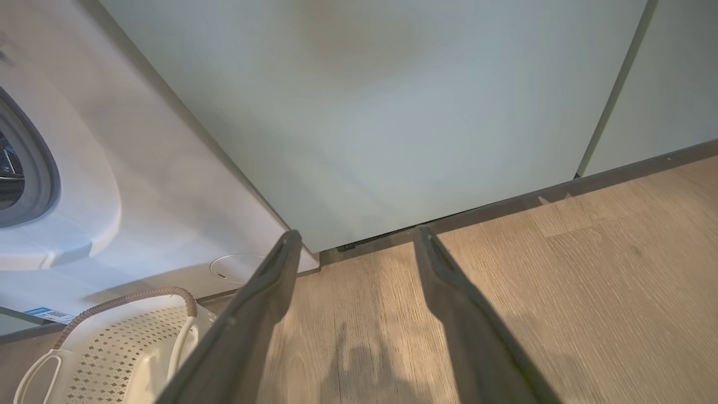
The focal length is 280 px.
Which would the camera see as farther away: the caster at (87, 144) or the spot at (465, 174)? Not in this picture.
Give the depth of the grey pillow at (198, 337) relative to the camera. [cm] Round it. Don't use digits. Not found.
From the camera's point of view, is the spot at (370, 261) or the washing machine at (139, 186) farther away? The spot at (370, 261).
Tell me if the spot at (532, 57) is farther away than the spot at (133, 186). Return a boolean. False
